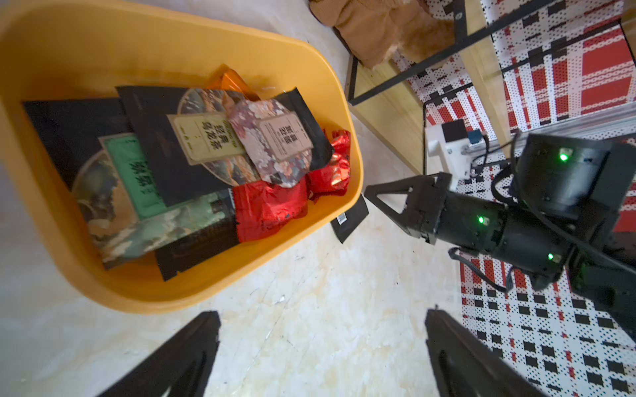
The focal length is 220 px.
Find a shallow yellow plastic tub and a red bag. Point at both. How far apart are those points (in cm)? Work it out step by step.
Shallow yellow plastic tub: pixel (76, 48), depth ~ 13.1 cm
Red bag: pixel (268, 204), depth ~ 18.7 cm
Offset in the image plane ~ 13.4 cm
Depth offset = 18.7 - 13.1 = 5.6 cm
Straight-line distance = sqrt(offset in the image plane**2 + depth offset**2) = sqrt(13.4**2 + 5.6**2) = 14.5 cm
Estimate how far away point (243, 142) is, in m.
0.174
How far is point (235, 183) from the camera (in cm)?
16.8
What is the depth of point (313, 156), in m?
0.219
